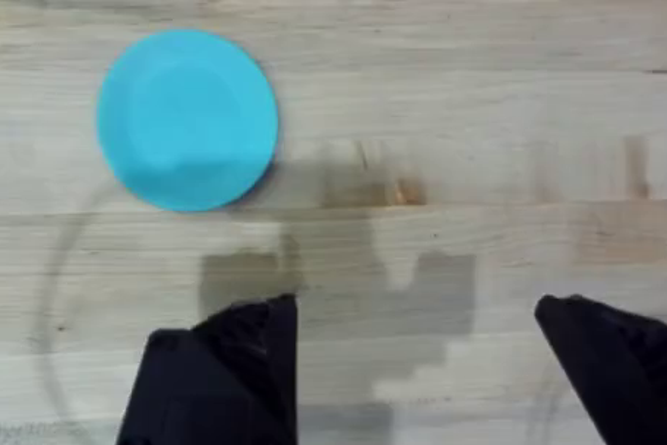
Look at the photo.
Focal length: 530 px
2.4 in of clearance, enough for the turquoise plate?
A) No
B) Yes
Answer: A
